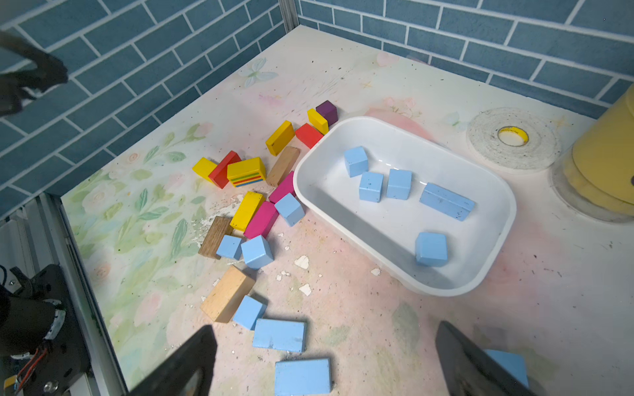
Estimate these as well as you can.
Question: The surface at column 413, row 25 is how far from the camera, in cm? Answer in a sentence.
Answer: The distance from the camera to the surface at column 413, row 25 is 47 cm.

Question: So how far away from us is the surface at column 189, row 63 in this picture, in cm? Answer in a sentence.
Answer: In this image, the depth of the surface at column 189, row 63 is roughly 56 cm.

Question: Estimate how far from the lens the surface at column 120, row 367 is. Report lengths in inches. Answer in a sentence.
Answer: The estimated depth of the surface at column 120, row 367 from the camera is 11 in.

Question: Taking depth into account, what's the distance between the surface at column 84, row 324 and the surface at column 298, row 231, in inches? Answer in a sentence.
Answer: Taking depth into account, the surface at column 84, row 324 and the surface at column 298, row 231 are 13 in apart.

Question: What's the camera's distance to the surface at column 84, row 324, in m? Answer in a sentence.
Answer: Relative to the camera, the surface at column 84, row 324 sits at a depth of 0.32 m.

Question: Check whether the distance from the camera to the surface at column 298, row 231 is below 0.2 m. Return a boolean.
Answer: False

